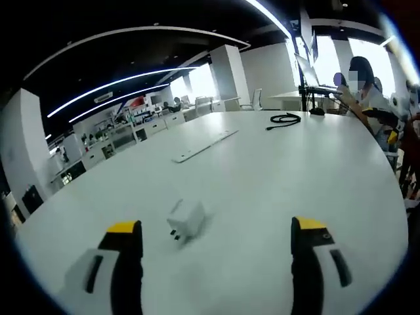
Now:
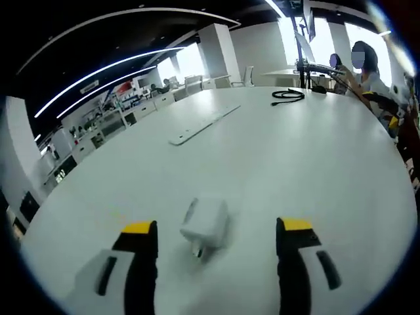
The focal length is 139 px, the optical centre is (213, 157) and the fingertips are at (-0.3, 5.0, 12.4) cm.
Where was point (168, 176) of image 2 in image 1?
[168, 186]
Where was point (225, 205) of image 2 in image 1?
[201, 206]
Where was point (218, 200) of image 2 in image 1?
[196, 202]
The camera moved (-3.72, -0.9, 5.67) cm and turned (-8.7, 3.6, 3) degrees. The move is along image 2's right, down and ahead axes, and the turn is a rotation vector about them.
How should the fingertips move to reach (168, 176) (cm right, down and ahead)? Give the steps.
Same point in image 1: (168, 186)
Lens distortion: small
Corrected for the turn = (168, 186) rotated by (8.7, -3.6, -3) degrees = (160, 167)
Disparity in y = 167 − 176 = -9 px, too small to triangulate
Depth by eye ≈ 24.3 cm
Right of the camera ≈ -8.2 cm
Down from the camera ≈ 3.6 cm
From the fingertips = (right, down, depth) − fingertips = (-8.2, 3.6, 24.3) − (-0.3, 5.0, 12.4) = (-7.9, -1.4, 11.9) cm
Between the fingers? no
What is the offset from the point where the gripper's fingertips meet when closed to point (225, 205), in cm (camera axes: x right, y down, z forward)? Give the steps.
Same point in image 1: (201, 206)
Lens distortion: small
Corrected for the turn = (201, 206) rotated by (8.7, -3.6, -3) degrees = (195, 184)
Disparity in x = 195 − 225 = -30 px
Pixels from centre = 195 − 213 = -18 px
Depth = (focal length × move right − pixels from centre × move ahead) ÷ disparity = (139 × (-3.72) − (-18) × 5.67) ÷ (-30) = (-517.08 − (-102.06)) ÷ (-30) = -415.02 ÷ (-30) = 13.8 cm
Right of the camera ≈ 1.2 cm
Down from the camera ≈ 5.0 cm
From the fingertips = (right, down, depth) − fingertips = (1.2, 5.0, 13.8) − (-0.3, 5.0, 12.4) = (1.5, 0.0, 1.4) cm
Between the fingers? maybe
